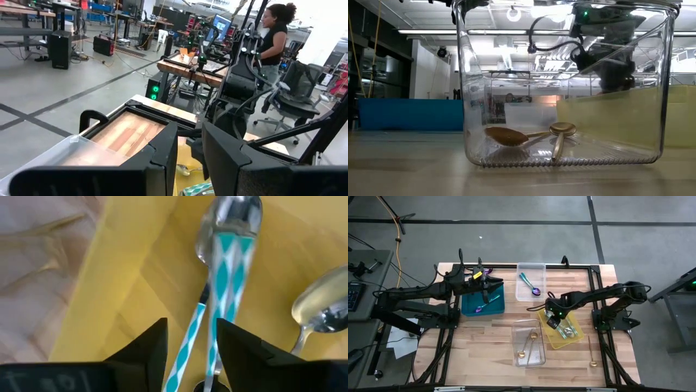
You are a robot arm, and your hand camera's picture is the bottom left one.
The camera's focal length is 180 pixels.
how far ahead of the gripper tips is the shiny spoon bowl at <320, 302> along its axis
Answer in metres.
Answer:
0.012
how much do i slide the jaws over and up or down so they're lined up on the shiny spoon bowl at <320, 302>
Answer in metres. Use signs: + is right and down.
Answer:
[+0.086, -0.009]
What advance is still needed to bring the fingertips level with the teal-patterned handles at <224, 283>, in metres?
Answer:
0.027
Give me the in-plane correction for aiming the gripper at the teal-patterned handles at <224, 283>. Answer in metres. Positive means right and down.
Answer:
[+0.024, -0.018]
